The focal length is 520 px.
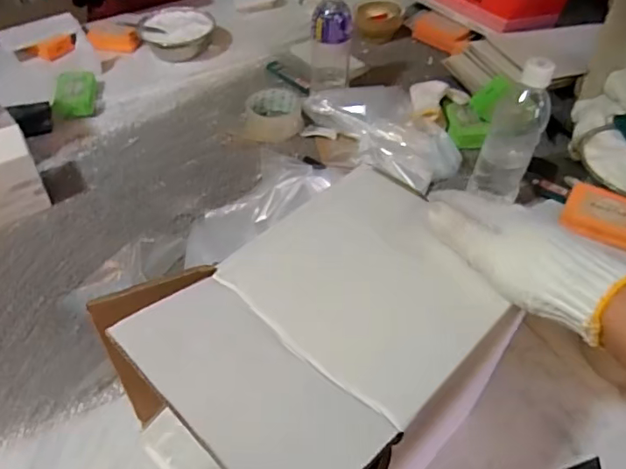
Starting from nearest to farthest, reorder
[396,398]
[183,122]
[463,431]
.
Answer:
[396,398] < [463,431] < [183,122]

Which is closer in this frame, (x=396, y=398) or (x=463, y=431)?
(x=396, y=398)

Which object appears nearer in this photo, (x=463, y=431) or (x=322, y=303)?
(x=322, y=303)

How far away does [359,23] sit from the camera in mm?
1094

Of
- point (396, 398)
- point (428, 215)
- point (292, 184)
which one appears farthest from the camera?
point (292, 184)

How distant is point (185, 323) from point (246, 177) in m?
0.496

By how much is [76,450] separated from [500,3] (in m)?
1.029

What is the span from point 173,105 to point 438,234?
2.305 feet

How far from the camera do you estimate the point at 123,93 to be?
96.5 centimetres

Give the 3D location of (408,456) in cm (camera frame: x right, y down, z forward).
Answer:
(5.4, 12.7, 30.1)

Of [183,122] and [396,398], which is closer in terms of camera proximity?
[396,398]

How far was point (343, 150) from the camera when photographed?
0.835 meters

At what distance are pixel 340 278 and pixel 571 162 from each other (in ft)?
2.018

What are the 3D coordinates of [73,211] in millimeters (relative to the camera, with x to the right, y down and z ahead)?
(-353, -34, 740)

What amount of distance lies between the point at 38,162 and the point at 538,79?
0.737m

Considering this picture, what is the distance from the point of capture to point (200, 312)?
1.066ft

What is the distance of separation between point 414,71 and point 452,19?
0.166 meters

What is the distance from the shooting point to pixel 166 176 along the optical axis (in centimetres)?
78.8

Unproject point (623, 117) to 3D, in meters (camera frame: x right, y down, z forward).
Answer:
(0.473, -0.179, 0.825)

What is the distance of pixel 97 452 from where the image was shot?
19.33 inches

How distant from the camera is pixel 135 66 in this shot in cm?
101.3

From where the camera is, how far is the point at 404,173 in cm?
77.4

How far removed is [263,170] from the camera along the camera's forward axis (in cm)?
80.1
